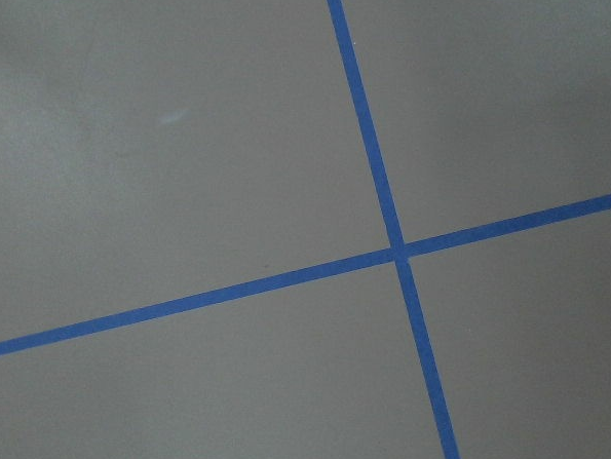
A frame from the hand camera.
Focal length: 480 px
### From the viewpoint of this shot, is the surface at (514,219) under 50 cm away? Answer yes or no.
yes

### Which is more close to camera, the surface at (28,60) or the surface at (580,252)?
That would be the surface at (580,252).

### Roughly how far is the surface at (440,308) from the surface at (433,398) in the actual scene? I need it in cm.
Roughly 6.4 cm in a straight line.

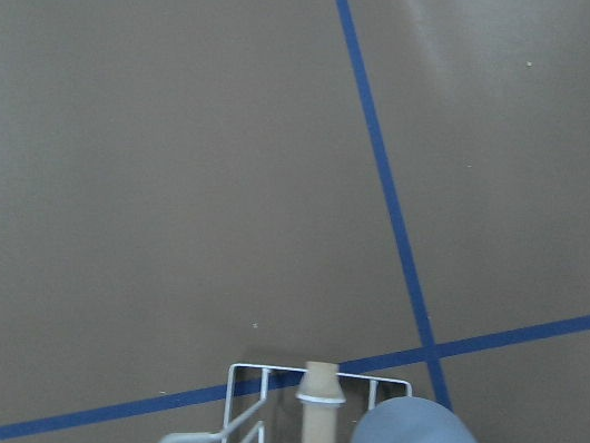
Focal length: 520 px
### From the viewpoint of this shot, is the surface at (89,187) under 100 cm away? Answer yes or no.
yes

### Which is more close to camera, the surface at (70,2) or the surface at (566,433)?
That would be the surface at (566,433).

### Roughly how far is the surface at (10,95) from the surface at (566,433) in the actual scene? I need it in cm.
Roughly 52.9 cm in a straight line.

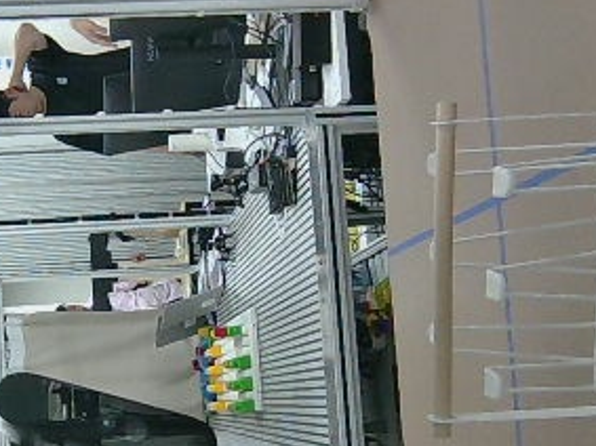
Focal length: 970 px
### From the viewpoint of this shot, is the surface at (415,72) under 200 cm away? Answer yes or no.
yes

### Which is more close to camera, the surface at (298,369) or the surface at (569,365)?
That would be the surface at (569,365).

### Roughly how far is the surface at (295,175) from the surface at (415,72) in the actual scene? I need it in cm.
Roughly 94.0 cm in a straight line.

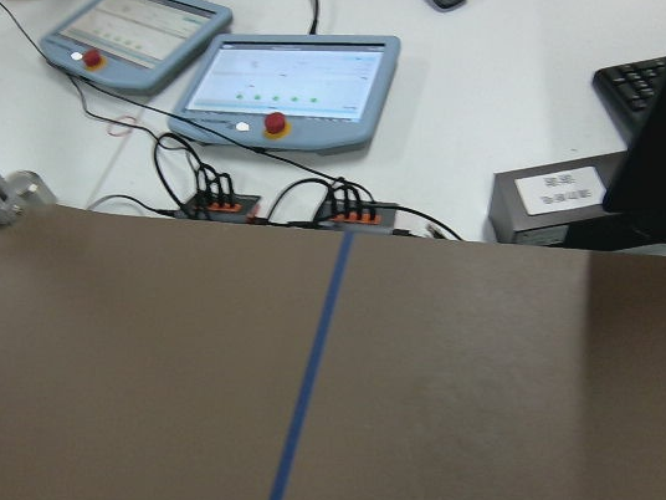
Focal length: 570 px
### From the viewpoint of this shot, is the surface at (562,345) under 80 cm away? Answer yes or no.
yes

### Which is more close to camera, the surface at (49,296) or the surface at (507,340)?
That would be the surface at (507,340).

### Roughly how far is the surface at (49,296) from the surface at (562,345) in the actual scene? I need it in cm.
Roughly 47.3 cm in a straight line.

